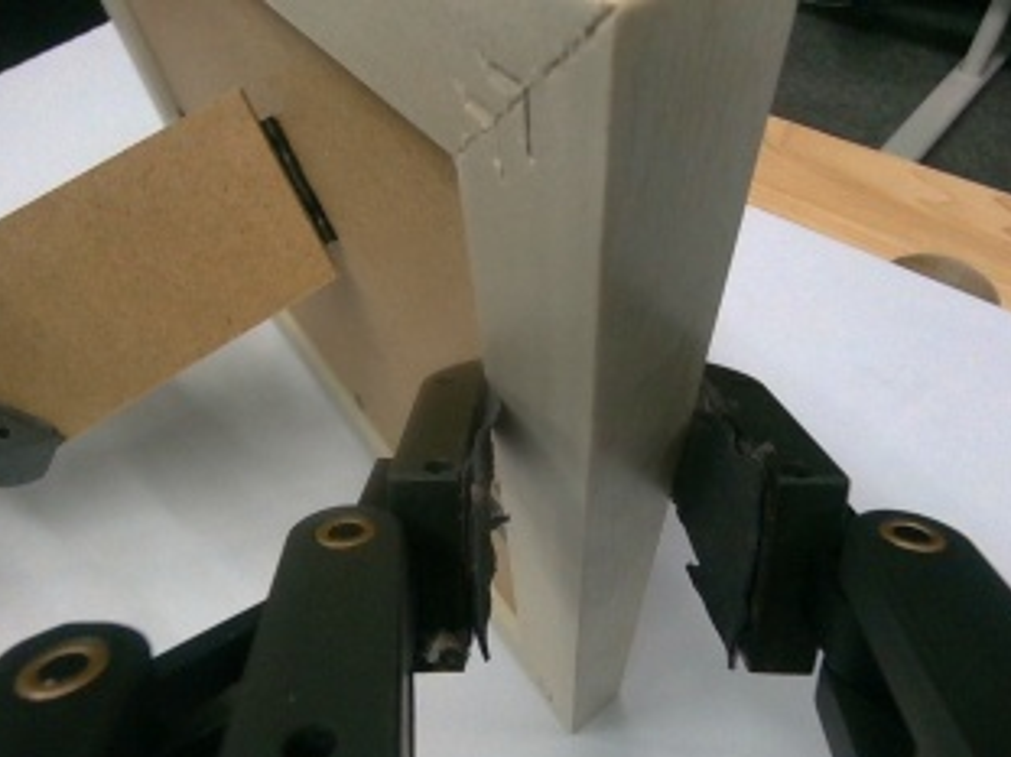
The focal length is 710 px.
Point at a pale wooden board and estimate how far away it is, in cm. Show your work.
Position in the image: (92, 294)
Endpoints: (23, 208), (129, 402)
Apparent size = sqrt((129 - 23)^2 + (402 - 208)^2) = 221 px
True size ≈ 5.5 cm
Depth = focal length * true size / apparent size = 710 * 5.5 / 221 = 17.7 cm
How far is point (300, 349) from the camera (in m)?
0.291
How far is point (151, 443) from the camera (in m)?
0.274
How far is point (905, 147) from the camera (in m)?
1.265
